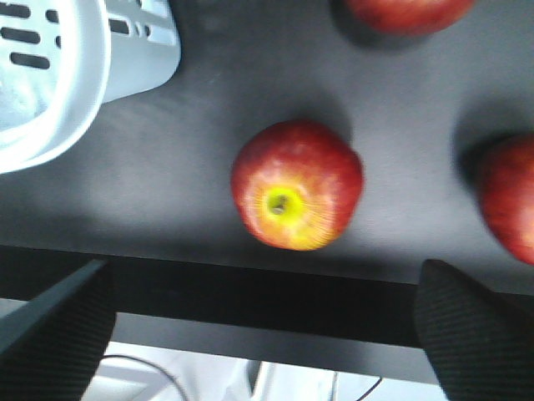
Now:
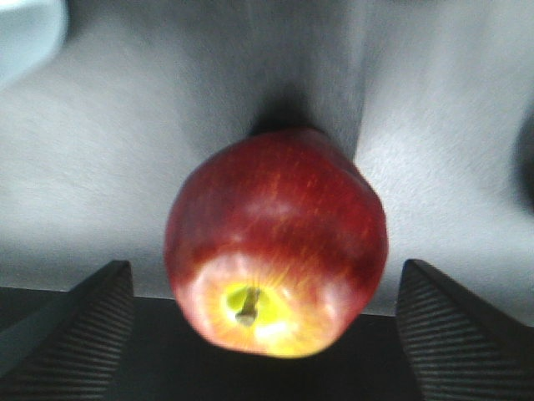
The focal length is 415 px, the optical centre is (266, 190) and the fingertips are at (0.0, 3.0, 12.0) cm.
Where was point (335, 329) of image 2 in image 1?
[330, 216]
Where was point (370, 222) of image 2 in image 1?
[350, 156]
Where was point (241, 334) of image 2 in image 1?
[274, 226]
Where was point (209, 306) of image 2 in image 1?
[257, 204]
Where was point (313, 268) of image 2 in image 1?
[316, 172]
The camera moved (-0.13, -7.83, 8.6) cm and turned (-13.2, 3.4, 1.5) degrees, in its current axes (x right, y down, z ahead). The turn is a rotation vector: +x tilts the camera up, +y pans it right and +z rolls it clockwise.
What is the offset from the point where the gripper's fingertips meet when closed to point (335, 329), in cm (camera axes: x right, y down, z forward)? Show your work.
Same point in image 1: (330, 216)
Lens distortion: small
With the camera's turn undone = (330, 216) rotated by (13.2, -3.4, -1.5) degrees = (305, 118)
Disparity in y = 118 − 329 = -211 px
Pixels from centre = 118 − 190 = -72 px
Depth = (focal length × move down − pixels from centre × move ahead) / disparity = (415 × (-7.83) − (-72) × 8.6) / (-211) = (-3249.45 − (-619.2)) / (-211) = -2630.25 / (-211) = 12.5 cm
Right of the camera = (x − centre x) × depth / focal length = (335 − 266) × 12.5 / 415 = 2.1 cm
Down from the camera = (y − centre y) × depth / focal length = (329 − 190) × 12.5 / 415 = 4.2 cm
From the fingertips = (right, down, depth) − fingertips = (2.1, 4.2, 12.5) − (0.0, 3.0, 12.0) = (2.1, 1.2, 0.5) cm
Between the fingers? maybe
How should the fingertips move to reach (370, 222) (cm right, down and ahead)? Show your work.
Same point in image 1: (350, 156)
Lens distortion: small
With the camera's turn undone = (350, 156) rotated by (13.2, -3.4, -1.5) degrees = (326, 55)
Disparity in y = 55 − 222 = -167 px
Pixels from centre = 55 − 190 = -135 px
Depth = (focal length × move down − pixels from centre × move ahead) / disparity = (415 × (-7.83) − (-135) × 8.6) / (-167) = (-3249.45 − (-1161)) / (-167) = -2088.45 / (-167) = 12.5 cm
Right of the camera = (x − centre x) × depth / focal length = (370 − 266) × 12.5 / 415 = 3.1 cm
Down from the camera = (y − centre y) × depth / focal length = (222 − 190) × 12.5 / 415 = 1.0 cm
From the fingertips = (right, down, depth) − fingertips = (3.1, 1.0, 12.5) − (0.0, 3.0, 12.0) = (3.1, -2.0, 0.5) cm
Between the fingers? no
